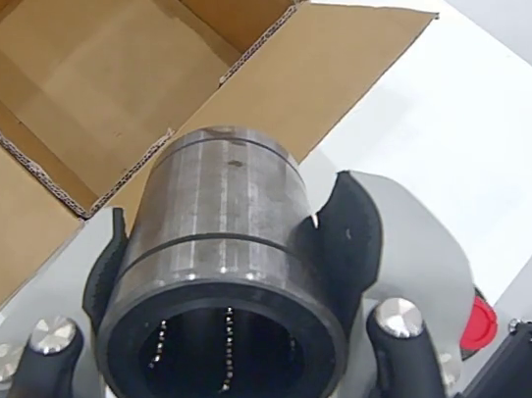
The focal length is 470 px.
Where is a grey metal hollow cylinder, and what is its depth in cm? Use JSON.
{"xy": [218, 265], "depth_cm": 8.8}
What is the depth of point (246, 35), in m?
0.46
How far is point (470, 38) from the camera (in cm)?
50.5
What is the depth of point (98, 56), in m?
0.51
